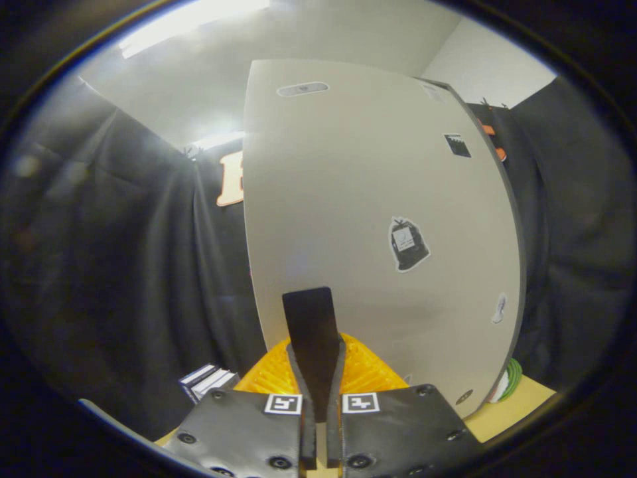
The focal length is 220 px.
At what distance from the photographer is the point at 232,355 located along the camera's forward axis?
0.721 m

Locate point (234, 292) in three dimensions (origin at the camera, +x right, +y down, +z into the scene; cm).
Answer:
(-32.9, 23.6, 78.2)

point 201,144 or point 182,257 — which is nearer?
point 182,257

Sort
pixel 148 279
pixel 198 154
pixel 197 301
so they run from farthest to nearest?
pixel 198 154 > pixel 197 301 > pixel 148 279

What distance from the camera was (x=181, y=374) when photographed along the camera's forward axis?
1.650ft

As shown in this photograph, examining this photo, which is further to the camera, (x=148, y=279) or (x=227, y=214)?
(x=227, y=214)

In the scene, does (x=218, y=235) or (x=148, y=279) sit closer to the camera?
(x=148, y=279)

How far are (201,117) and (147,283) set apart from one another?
1.922m

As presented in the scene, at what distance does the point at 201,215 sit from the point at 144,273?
410 millimetres

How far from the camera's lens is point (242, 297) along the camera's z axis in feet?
2.546

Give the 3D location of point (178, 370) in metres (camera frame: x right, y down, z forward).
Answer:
(-0.499, 0.520, 0.502)

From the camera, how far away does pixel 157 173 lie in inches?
26.32

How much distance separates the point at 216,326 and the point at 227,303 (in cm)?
12.6

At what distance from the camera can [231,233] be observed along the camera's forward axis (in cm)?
82.6

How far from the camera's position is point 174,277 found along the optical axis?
2.299 ft

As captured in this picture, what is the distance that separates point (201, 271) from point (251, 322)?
1.069ft

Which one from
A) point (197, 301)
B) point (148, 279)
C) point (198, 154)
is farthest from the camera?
point (198, 154)

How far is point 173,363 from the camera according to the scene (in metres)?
0.502

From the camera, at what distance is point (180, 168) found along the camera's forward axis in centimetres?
84.1

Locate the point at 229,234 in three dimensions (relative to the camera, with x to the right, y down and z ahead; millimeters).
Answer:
(-357, -22, 827)

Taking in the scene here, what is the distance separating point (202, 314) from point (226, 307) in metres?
0.121

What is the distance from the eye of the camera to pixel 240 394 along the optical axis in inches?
2.47

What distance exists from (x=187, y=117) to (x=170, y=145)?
4.276ft
